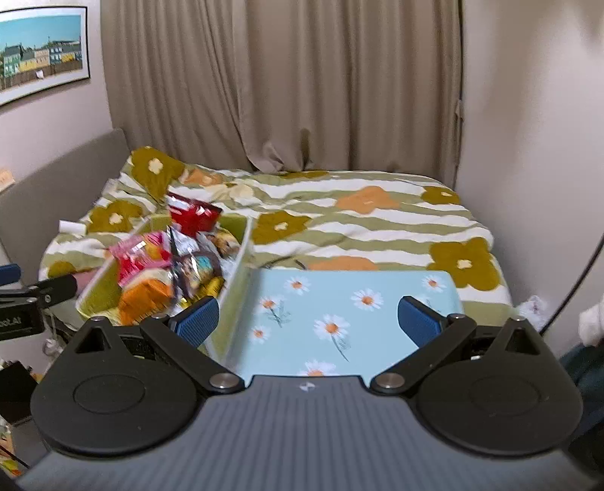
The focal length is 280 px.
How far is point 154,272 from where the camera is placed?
1.283 feet

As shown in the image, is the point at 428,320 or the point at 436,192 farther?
the point at 436,192

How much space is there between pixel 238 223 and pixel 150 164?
975 millimetres

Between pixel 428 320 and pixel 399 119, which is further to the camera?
pixel 399 119

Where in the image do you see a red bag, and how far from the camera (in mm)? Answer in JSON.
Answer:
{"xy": [193, 215], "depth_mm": 489}

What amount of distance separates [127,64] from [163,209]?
100.4 centimetres

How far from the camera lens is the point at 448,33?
42.35 inches

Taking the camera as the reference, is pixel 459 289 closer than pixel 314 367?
No

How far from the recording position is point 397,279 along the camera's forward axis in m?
0.56

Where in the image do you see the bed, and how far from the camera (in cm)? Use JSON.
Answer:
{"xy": [378, 223], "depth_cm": 107.6}

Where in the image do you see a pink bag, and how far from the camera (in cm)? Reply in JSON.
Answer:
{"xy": [138, 257], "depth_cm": 40.0}

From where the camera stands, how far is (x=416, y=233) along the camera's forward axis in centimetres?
101.0

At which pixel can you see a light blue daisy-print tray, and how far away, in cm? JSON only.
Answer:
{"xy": [340, 314], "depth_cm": 49.4}

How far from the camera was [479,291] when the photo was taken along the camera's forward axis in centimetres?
72.3

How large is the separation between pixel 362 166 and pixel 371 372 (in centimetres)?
139.1

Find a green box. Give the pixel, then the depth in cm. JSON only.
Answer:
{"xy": [241, 260], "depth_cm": 44.2}

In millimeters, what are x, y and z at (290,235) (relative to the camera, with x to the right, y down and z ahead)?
(-58, 1, 1029)

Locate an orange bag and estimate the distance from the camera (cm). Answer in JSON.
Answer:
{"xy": [145, 298], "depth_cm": 35.5}

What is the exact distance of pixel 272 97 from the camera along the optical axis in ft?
4.46

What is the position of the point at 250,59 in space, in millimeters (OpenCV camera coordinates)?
(-287, -903, 1229)

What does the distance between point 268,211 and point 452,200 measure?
872mm

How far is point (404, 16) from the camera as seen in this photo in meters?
1.06

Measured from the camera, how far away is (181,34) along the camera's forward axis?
3.863 feet
